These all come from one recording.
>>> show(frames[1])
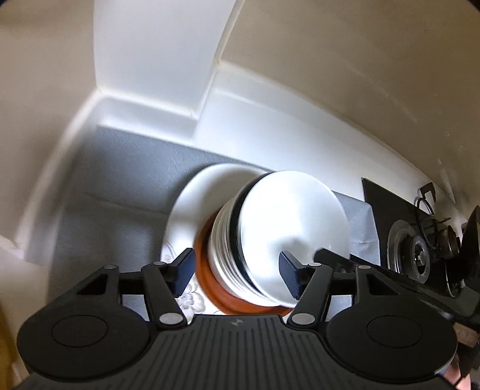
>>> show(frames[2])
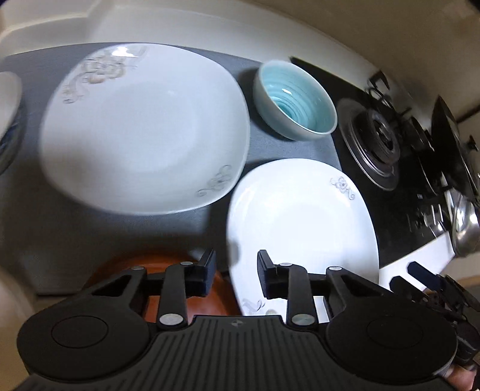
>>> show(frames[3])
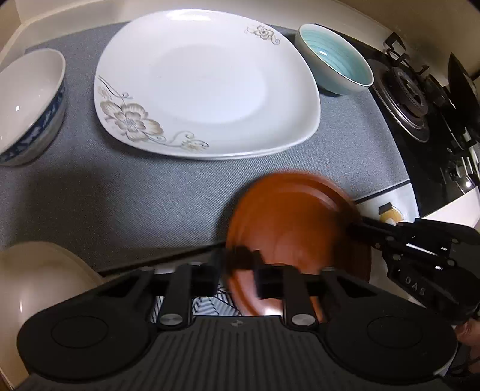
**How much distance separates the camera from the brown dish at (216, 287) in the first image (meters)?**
0.212 meters

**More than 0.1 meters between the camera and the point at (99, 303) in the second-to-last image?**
no

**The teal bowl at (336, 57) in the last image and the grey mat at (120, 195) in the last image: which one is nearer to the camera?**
the grey mat

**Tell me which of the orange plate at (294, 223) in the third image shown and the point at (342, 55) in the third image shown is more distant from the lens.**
the point at (342, 55) in the third image shown

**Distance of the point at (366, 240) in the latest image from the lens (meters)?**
0.166 meters

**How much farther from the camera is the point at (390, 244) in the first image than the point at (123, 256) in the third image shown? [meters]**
0.262 meters

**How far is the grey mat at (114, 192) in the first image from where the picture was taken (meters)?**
0.249 meters

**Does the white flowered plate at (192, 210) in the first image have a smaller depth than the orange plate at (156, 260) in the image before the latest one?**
no

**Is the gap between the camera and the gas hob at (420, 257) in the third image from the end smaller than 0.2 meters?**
no

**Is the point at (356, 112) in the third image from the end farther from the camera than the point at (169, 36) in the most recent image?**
yes

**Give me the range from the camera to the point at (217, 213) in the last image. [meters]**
0.159 meters

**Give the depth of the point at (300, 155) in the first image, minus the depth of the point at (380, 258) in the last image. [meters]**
0.199 meters

